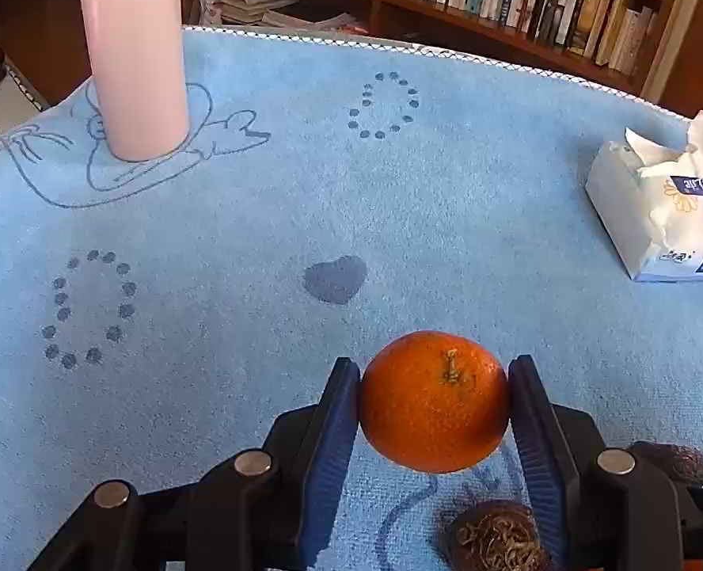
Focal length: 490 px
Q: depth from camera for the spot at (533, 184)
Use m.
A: 0.309 meters
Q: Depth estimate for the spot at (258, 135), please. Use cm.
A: 32.8 centimeters
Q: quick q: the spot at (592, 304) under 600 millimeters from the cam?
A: yes
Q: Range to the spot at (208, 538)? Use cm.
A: 6.4 centimeters
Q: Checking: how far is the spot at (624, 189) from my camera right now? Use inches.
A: 10.4 inches
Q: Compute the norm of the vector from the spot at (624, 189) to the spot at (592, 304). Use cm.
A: 8.2 centimeters
